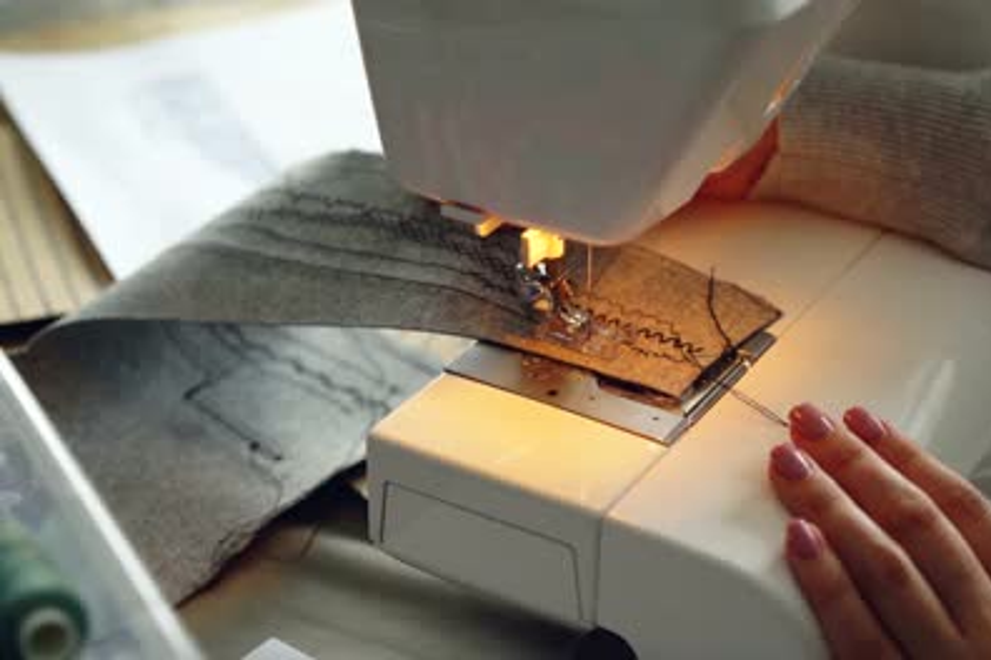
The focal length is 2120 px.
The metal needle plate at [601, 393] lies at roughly 65.7 centimetres from the camera.
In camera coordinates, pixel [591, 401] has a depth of 65.4 centimetres.
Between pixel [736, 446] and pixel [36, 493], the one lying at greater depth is pixel [736, 446].
